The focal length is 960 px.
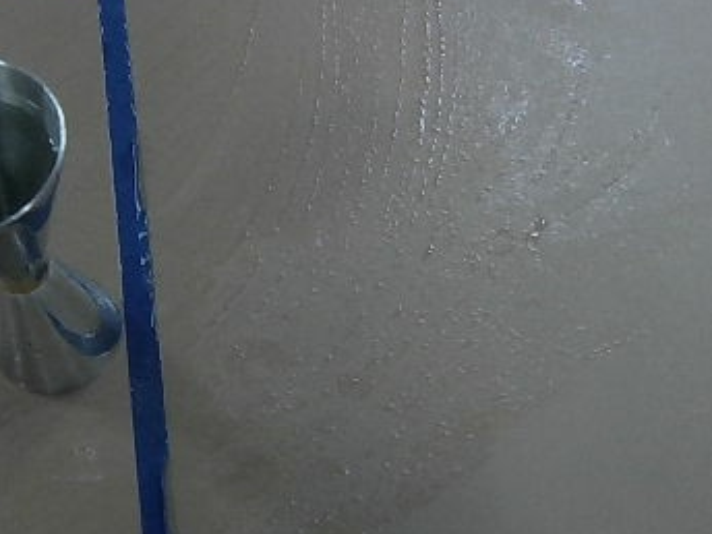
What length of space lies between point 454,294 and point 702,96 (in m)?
0.134

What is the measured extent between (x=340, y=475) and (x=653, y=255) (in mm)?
136

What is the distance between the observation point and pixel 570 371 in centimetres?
32.2

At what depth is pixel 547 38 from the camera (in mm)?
380

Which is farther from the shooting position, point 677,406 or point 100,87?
point 100,87

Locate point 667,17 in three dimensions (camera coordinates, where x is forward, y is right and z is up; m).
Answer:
(0.389, 0.128, 0.102)

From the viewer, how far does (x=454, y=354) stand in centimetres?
32.1

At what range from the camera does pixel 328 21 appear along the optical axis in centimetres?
37.7

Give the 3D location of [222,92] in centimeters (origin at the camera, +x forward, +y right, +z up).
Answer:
(35.9, -5.0, 6.6)

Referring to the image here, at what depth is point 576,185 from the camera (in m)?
0.352

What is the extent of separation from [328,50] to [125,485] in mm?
178

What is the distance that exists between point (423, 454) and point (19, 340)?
13.0cm

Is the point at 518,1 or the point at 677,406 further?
the point at 518,1

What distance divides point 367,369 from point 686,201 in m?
0.136

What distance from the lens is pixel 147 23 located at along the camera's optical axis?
37.1 cm

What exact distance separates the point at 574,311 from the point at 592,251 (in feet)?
0.082

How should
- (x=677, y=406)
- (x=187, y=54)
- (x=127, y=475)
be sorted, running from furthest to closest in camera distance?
1. (x=187, y=54)
2. (x=677, y=406)
3. (x=127, y=475)

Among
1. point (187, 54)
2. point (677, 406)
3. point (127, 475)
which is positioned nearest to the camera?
point (127, 475)

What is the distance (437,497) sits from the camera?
30.2cm

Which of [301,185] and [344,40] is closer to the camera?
[301,185]

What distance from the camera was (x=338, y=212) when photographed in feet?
1.119

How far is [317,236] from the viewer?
1.104 ft

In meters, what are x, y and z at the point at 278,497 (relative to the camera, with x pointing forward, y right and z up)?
(0.299, -0.024, -0.070)
